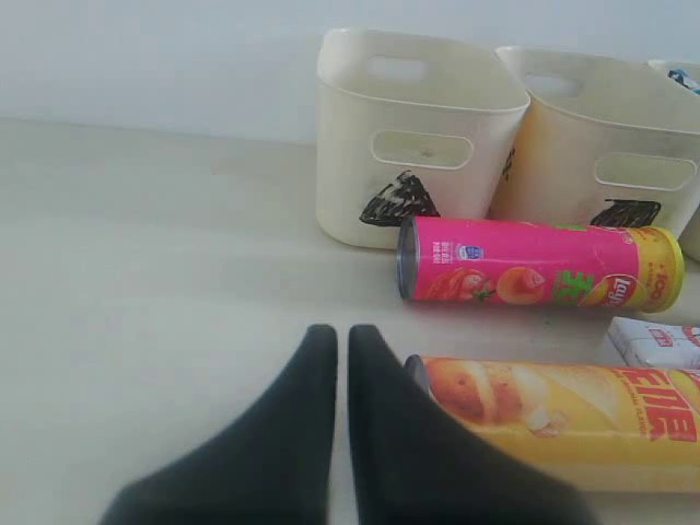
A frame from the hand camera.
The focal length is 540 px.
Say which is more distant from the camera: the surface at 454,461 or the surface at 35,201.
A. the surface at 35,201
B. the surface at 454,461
A. the surface at 35,201

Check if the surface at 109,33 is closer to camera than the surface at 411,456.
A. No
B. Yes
A. No

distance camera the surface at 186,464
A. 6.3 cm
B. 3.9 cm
A. 6.3 cm

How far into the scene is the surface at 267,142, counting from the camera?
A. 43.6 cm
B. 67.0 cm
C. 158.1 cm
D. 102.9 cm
B. 67.0 cm

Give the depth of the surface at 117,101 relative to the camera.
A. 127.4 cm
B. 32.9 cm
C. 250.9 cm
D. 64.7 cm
D. 64.7 cm

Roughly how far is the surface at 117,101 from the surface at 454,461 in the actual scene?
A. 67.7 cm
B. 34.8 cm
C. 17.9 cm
A. 67.7 cm

